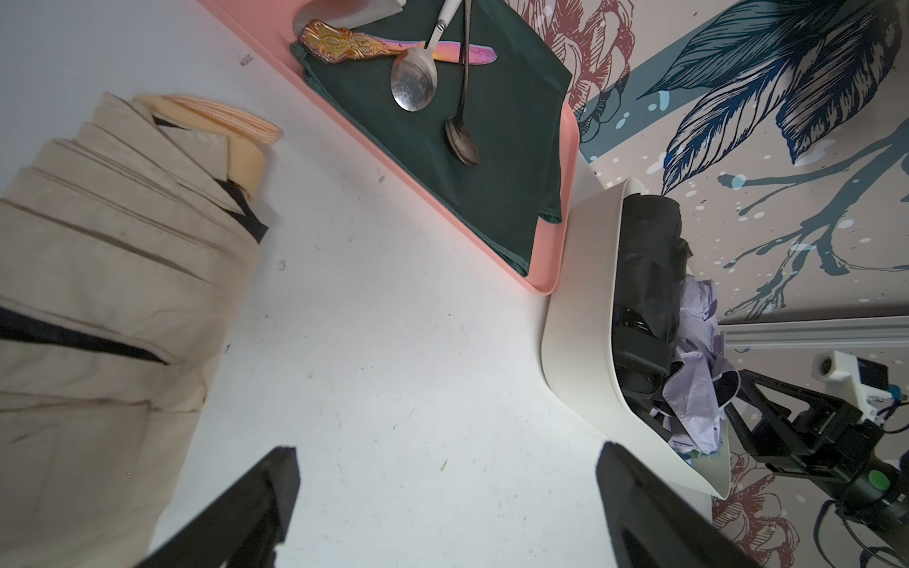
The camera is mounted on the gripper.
Prompt: pointing at the pink tray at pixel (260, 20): required horizontal and vertical move
1. 114 millimetres to the right, then 131 millimetres down
2. 114 millimetres to the left, then 131 millimetres up
3. 114 millimetres to the left, then 131 millimetres down
4. 114 millimetres to the right, then 131 millimetres up
Response: 2.

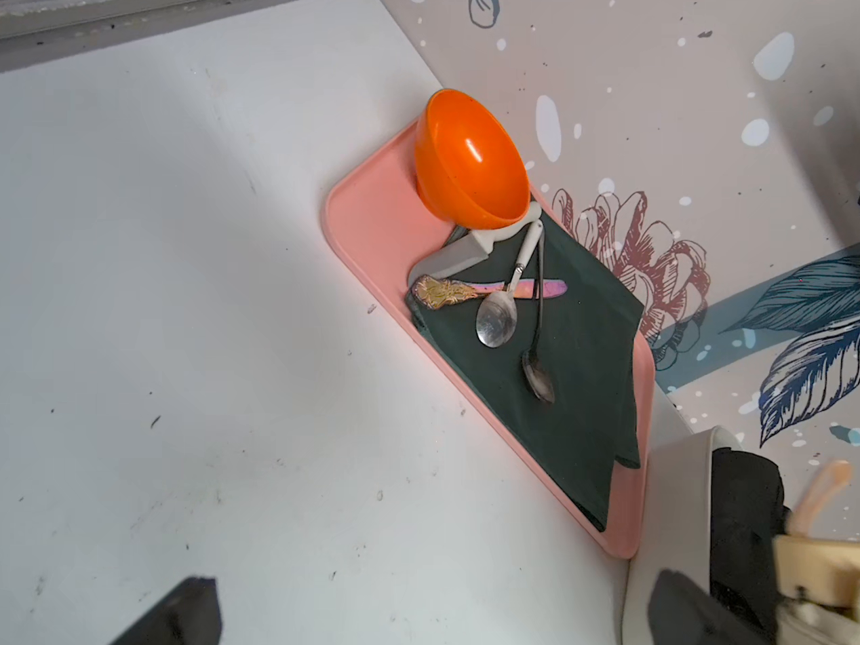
Prompt: pointing at the pink tray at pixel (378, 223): required horizontal and vertical move
1. 43 millimetres to the right, then 3 millimetres up
2. 43 millimetres to the left, then 3 millimetres up
Response: 2.

